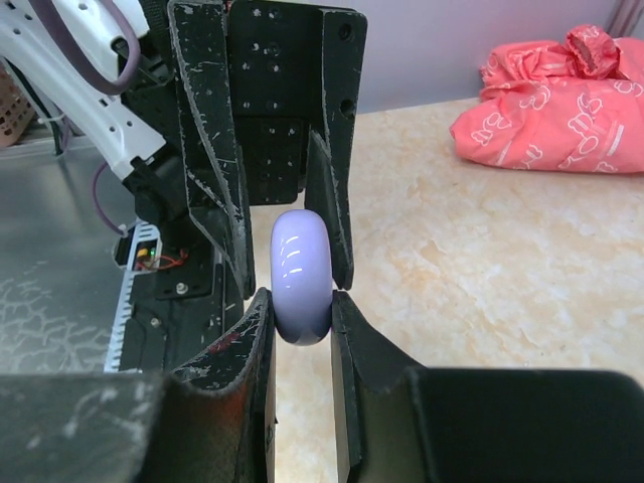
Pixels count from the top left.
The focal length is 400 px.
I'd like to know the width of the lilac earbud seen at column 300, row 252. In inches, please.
About 0.7 in across.
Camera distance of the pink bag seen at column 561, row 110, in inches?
I'd say 21.1 in.
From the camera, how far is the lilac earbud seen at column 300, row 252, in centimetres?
Maybe 12.5 cm.
